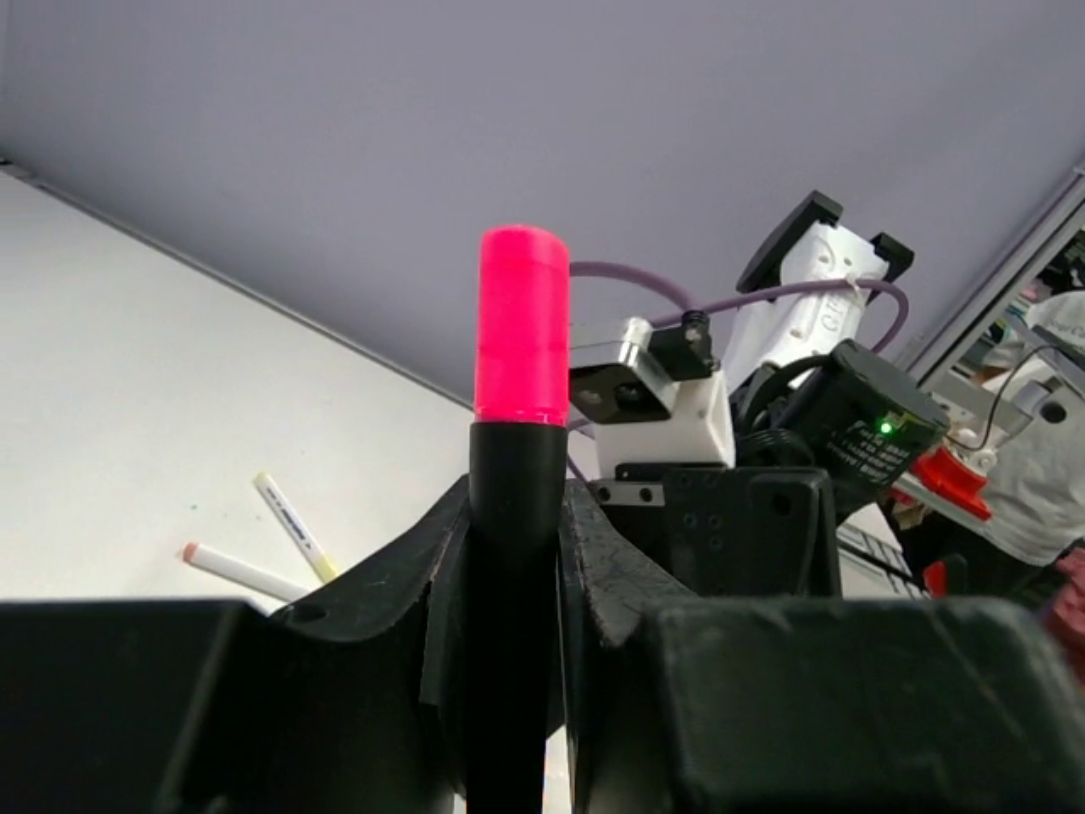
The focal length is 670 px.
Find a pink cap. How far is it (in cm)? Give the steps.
Position in the image: (521, 363)
Opposite edges: (522, 226), (522, 421)
Size in the image = 421 - 226 = 195 px
Real size ≈ 3.5 cm
Depth = focal length × real size / size in the image = 670 × 3.5 / 195 = 12.0 cm
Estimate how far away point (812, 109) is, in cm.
65.6
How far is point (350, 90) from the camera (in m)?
0.686
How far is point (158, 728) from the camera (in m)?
0.036
